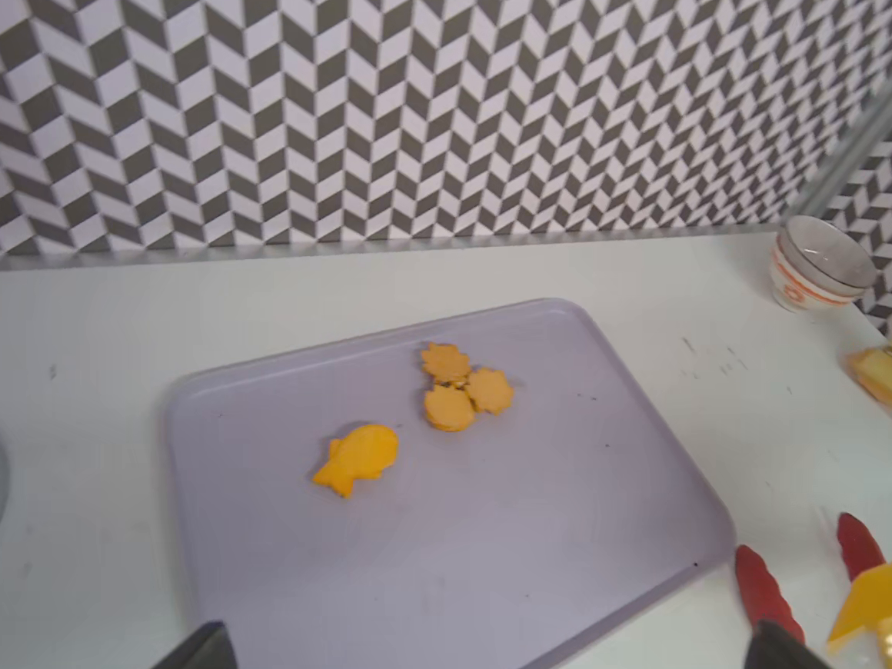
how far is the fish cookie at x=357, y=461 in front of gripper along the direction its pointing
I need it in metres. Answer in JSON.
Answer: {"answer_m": 0.231}
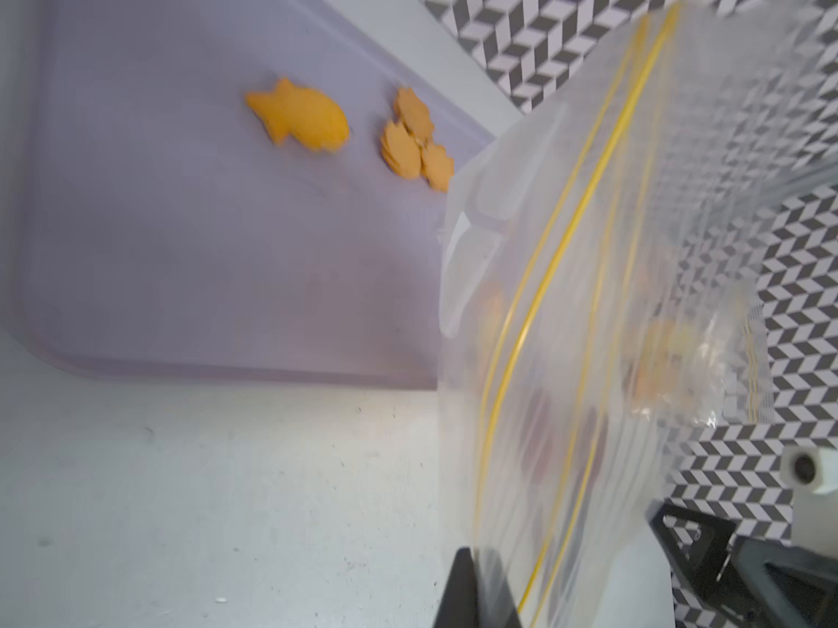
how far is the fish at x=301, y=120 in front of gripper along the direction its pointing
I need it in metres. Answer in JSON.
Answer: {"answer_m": 0.230}
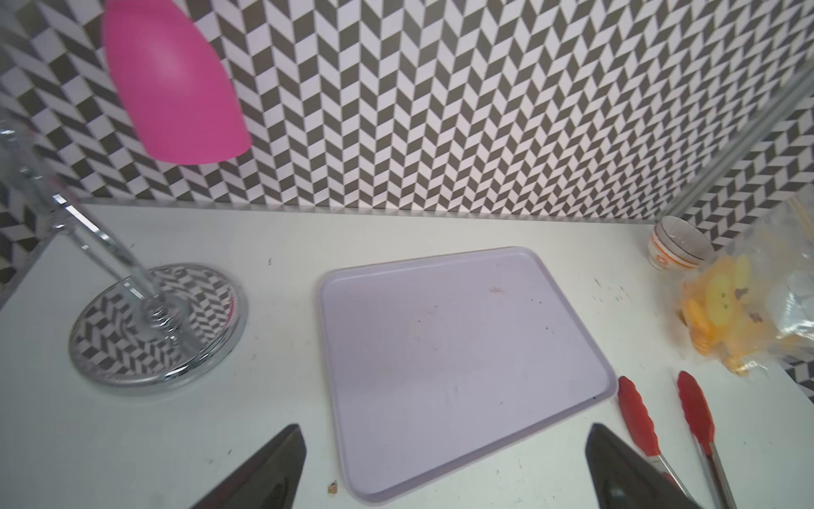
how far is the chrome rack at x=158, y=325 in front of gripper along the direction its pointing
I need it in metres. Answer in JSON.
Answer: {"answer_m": 0.184}
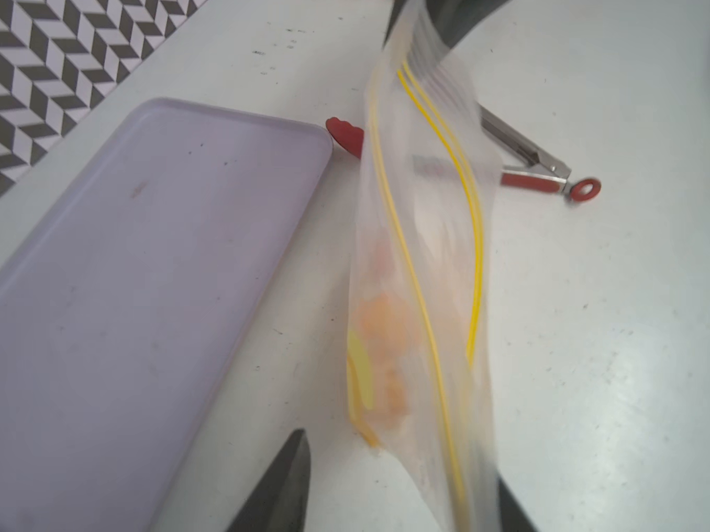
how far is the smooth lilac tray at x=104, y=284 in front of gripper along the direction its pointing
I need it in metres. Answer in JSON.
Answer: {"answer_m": 0.205}
